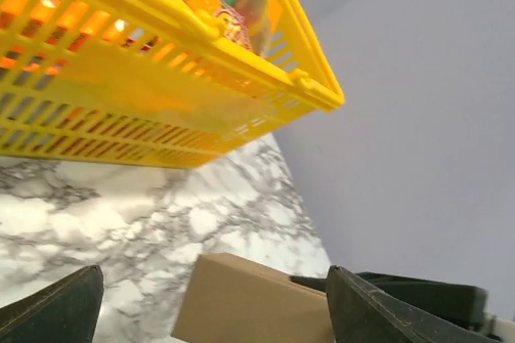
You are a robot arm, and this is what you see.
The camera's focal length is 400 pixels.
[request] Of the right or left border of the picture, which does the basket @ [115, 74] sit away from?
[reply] right
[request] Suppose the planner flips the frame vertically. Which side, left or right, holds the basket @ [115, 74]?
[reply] left
